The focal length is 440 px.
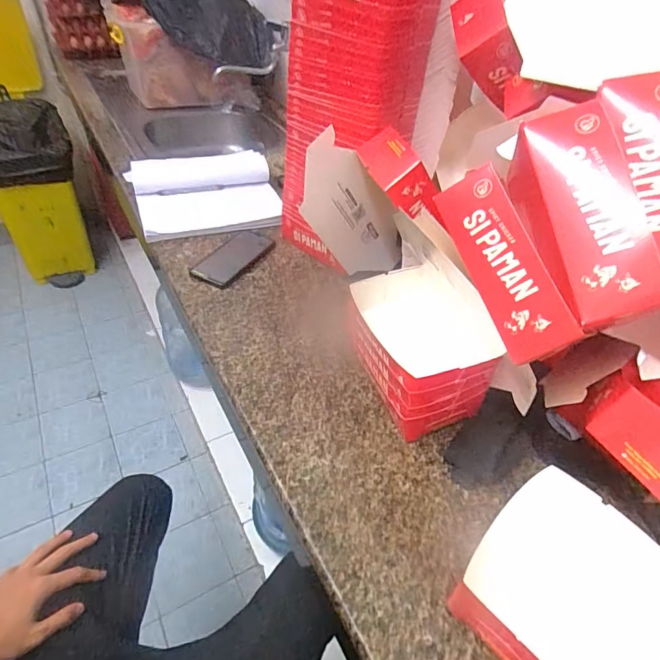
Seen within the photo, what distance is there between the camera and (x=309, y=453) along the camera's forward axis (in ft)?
1.786

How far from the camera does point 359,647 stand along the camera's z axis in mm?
406

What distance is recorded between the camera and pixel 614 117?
0.341 m

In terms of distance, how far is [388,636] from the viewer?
0.410 metres

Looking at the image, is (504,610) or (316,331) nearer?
(504,610)

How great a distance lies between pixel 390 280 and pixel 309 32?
389 mm

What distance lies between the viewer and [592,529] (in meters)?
0.434

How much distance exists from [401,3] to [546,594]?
26.19 inches

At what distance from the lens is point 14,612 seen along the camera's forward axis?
20.41 inches

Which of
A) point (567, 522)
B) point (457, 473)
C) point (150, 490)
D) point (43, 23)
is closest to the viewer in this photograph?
point (567, 522)

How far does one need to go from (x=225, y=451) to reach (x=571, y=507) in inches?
47.11

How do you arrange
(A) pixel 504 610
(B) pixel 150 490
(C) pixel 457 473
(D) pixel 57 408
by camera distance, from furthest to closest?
(D) pixel 57 408 → (B) pixel 150 490 → (C) pixel 457 473 → (A) pixel 504 610

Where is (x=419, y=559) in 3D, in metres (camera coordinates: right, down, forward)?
(0.094, 0.241, 0.464)

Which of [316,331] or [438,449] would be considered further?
[316,331]

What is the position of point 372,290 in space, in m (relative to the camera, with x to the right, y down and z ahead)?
(0.061, -0.056, 0.621)

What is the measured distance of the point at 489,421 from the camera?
57.2cm

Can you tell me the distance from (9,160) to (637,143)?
6.600 ft

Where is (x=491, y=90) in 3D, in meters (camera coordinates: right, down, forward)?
(0.205, -0.304, 0.559)

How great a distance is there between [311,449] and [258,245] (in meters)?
0.456

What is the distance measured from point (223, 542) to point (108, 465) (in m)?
0.481

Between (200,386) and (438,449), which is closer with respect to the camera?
(438,449)

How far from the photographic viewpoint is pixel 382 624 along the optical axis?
41.7 cm

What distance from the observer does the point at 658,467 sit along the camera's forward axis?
0.423 metres
